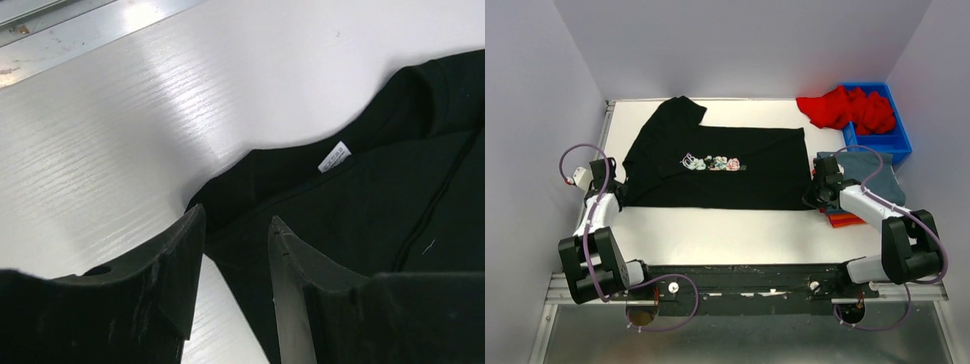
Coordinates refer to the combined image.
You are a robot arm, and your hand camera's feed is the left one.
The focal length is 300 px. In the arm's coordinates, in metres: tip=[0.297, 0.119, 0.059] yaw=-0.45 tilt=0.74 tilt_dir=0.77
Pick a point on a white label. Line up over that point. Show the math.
White label: pixel (335, 157)
Going straight down, the gripper lands at: (214, 203)
Offset right in the image ≈ 0.084 m
Offset up in the image ≈ 0.027 m
Image right, in the arm's axes = (cos(yaw), sin(yaw)) = (cos(-0.45), sin(-0.45)) = (0.900, -0.435)
Image up, in the arm's axes = (-sin(yaw), cos(yaw)) = (0.435, 0.900)
Move = offset right * image right + offset up * image up = 0.084 * (0.900, -0.435) + 0.027 * (0.435, 0.900) = (0.087, -0.012) m
Goal = tip + move = (0.297, 0.119) + (0.087, -0.012) = (0.384, 0.107) m
Length of the move = sqrt(0.087^2 + (-0.012)^2) = 0.088 m
Lined up already (within 0.02 m)? 0.088 >= 0.02, so no
